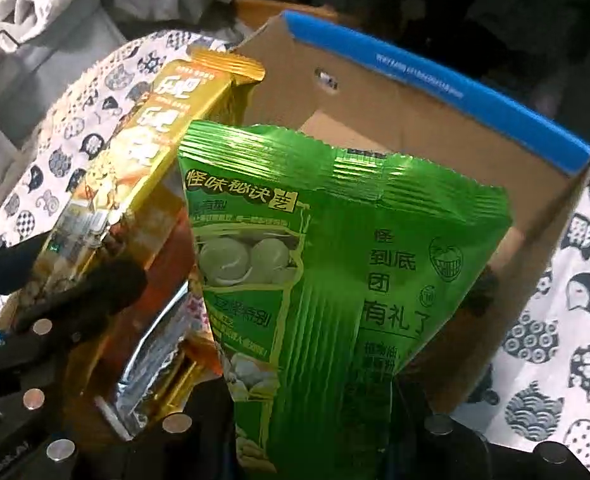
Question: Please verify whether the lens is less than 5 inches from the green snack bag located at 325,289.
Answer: Yes

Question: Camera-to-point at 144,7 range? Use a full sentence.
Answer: The estimated depth of the point at 144,7 from the camera is 24 inches.

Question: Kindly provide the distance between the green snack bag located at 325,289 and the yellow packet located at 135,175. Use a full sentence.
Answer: The 3D distance between the green snack bag located at 325,289 and the yellow packet located at 135,175 comes to 4 inches.

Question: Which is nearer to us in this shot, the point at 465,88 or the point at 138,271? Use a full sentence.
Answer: Of the point at 465,88 and the point at 138,271, the one in front from the camera's view is the point at 138,271.

